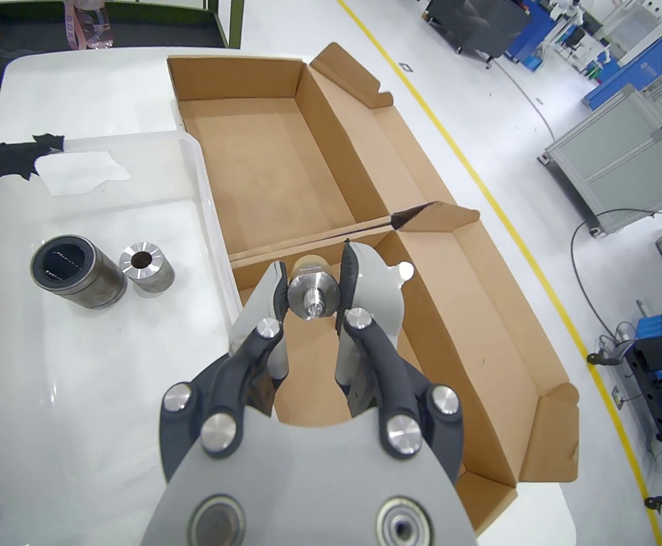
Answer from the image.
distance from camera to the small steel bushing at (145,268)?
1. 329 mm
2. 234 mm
2. 234 mm
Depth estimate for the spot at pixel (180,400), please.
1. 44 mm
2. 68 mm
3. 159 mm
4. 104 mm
2. 68 mm
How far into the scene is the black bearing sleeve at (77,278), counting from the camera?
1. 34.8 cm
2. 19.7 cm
2. 19.7 cm
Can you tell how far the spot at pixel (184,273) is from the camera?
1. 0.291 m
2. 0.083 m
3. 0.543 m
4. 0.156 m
1. 0.291 m
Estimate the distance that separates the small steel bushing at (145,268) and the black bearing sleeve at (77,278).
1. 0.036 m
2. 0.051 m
2. 0.051 m
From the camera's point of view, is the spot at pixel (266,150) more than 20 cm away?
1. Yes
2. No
1. Yes
